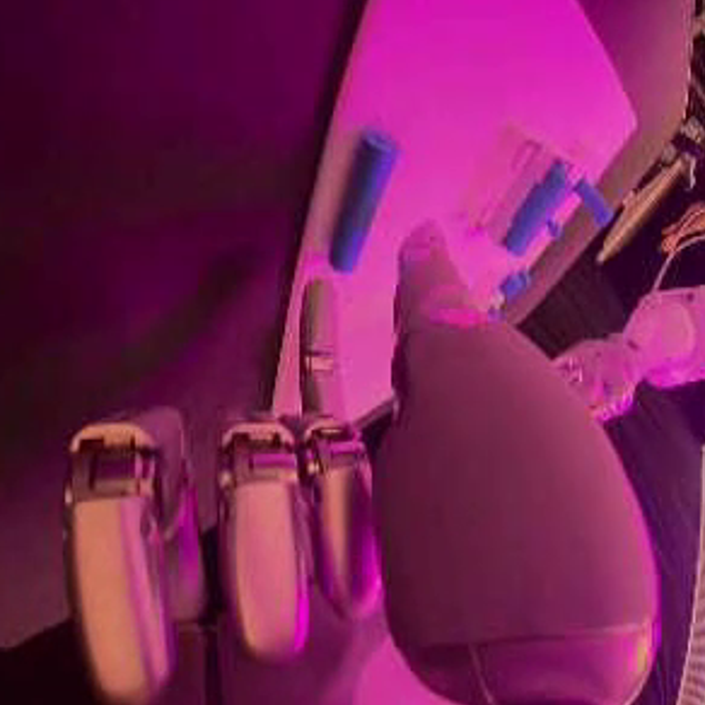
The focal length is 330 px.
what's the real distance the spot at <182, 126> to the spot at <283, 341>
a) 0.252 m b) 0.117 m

b

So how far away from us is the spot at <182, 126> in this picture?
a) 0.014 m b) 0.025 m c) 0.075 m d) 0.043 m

c

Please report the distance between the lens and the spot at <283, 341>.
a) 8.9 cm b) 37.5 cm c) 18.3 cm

c

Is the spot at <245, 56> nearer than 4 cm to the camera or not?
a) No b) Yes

a

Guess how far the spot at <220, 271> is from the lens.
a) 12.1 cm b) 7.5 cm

a

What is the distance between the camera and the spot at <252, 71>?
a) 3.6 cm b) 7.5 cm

b

